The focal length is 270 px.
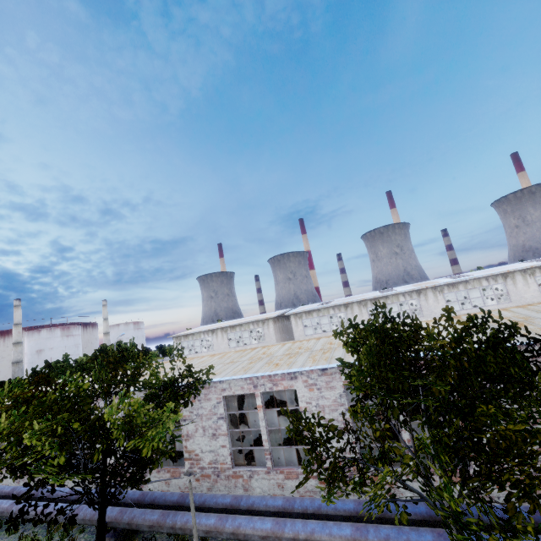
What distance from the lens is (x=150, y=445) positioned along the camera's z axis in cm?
718

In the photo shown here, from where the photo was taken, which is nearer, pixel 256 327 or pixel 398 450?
pixel 398 450

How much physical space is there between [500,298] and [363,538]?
46129 millimetres

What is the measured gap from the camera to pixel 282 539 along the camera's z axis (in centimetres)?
792

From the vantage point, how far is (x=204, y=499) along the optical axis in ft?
33.3

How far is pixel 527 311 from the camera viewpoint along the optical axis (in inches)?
493

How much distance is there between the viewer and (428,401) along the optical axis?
4102mm

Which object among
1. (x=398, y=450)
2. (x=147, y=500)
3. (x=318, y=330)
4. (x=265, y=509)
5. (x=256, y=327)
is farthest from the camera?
(x=318, y=330)

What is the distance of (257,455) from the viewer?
1536 centimetres

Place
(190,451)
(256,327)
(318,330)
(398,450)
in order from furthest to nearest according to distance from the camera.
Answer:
(318,330), (256,327), (190,451), (398,450)

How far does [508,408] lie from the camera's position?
509 centimetres

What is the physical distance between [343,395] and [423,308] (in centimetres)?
2340

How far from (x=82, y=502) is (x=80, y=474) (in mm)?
1589

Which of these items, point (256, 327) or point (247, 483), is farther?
point (256, 327)

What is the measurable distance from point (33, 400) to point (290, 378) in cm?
872

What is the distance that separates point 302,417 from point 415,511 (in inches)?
210

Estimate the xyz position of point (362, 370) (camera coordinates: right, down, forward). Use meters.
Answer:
(1.99, 2.18, 5.88)

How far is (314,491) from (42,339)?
3599 inches

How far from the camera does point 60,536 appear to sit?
1157 centimetres

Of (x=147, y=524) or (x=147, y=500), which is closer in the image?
(x=147, y=524)

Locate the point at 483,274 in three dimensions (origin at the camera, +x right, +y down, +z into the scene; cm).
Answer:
(2236, 40, 2845)

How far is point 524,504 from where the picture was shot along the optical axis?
28.3 ft

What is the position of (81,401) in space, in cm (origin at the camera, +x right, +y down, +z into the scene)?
(-625, 435, 895)
